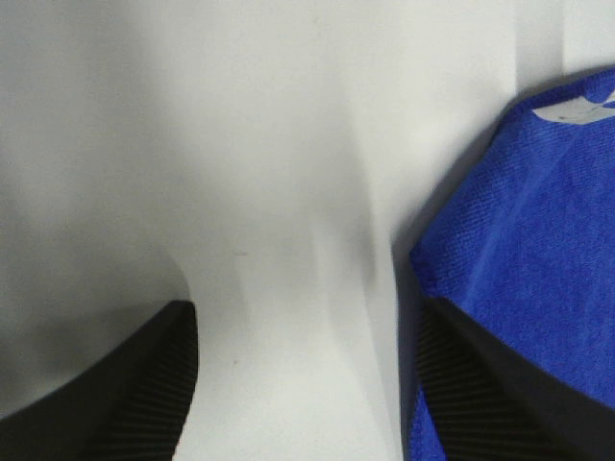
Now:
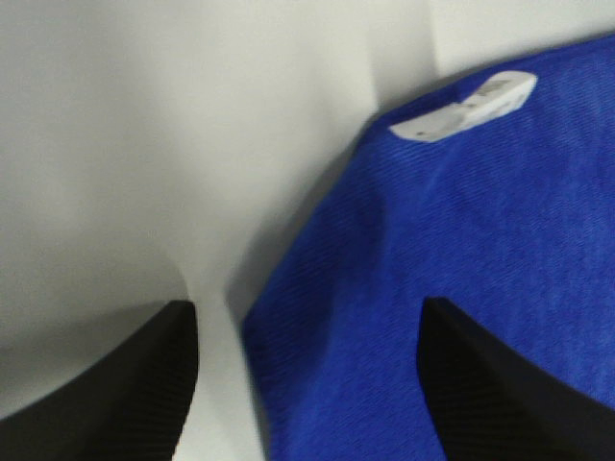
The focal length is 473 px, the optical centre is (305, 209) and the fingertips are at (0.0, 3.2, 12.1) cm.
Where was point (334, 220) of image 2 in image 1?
[493, 181]
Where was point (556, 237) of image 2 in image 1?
out of view
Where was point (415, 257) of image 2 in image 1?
[530, 228]
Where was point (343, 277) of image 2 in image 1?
[493, 231]
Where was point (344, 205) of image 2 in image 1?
[500, 170]
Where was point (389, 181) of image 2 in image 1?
[533, 155]
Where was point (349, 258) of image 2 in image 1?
[497, 217]
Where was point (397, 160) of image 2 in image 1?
[540, 139]
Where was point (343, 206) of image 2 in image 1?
[499, 172]
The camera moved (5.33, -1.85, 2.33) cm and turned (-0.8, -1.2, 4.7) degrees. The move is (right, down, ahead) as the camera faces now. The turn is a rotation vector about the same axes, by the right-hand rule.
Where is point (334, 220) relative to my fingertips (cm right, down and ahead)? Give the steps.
In image 1: (493, 181)
Lens distortion: small
With the camera's turn undone = (493, 181) rotated by (0.8, 1.2, -4.7) degrees = (502, 158)
Shift in x = 502 - 334 = 168 px
Pixels from centre = 502 - 305 = 197 px
Depth = (focal length * move right - pixels from centre * move ahead) / shift = (473 * 5.33 - 197 * 2.33) / 168 = (2521.09 - 459.01) / 168 = 2062.08 / 168 = 12.3 cm
Right of the camera = (x - centre x) * depth / focal length = (334 - 305) * 12.3 / 473 = 0.8 cm
Down from the camera = (y - centre y) * depth / focal length = (220 - 209) * 12.3 / 473 = 0.3 cm
From the fingertips = (right, down, depth) - fingertips = (0.8, 0.3, 12.3) - (0.0, 3.2, 12.1) = (0.8, -2.9, 0.2) cm
Would the fingertips close on that exact spot? no
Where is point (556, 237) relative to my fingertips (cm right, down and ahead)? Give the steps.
In image 1: out of view, so can't triangulate
Depth ≈ 19.3 cm
Right of the camera = (x - centre x) * depth / focal length = (556 - 305) * 19.3 / 473 = 10.2 cm
Down from the camera = (y - centre y) * depth / focal length = (237 - 209) * 19.3 / 473 = 1.1 cm
From the fingertips = (right, down, depth) - fingertips = (10.2, 1.1, 19.3) - (0.0, 3.2, 12.1) = (10.2, -2.1, 7.2) cm
Would the fingertips close on that exact spot? no
